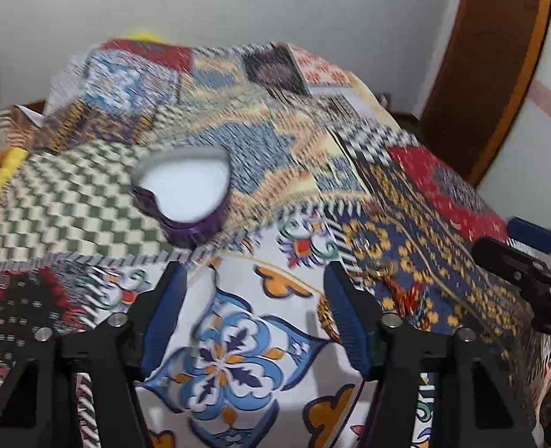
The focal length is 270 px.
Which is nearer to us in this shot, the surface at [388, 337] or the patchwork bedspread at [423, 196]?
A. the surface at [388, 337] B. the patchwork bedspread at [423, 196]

A. the surface at [388, 337]

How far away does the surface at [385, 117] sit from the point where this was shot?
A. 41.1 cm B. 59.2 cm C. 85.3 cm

B. 59.2 cm

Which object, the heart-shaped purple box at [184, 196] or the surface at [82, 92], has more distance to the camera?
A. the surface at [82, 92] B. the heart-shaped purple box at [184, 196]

A. the surface at [82, 92]

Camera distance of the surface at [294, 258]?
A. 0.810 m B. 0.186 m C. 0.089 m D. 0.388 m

B. 0.186 m

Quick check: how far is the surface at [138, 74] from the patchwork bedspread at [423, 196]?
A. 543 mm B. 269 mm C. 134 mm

A. 543 mm

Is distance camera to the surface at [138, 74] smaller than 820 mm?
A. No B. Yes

B. Yes

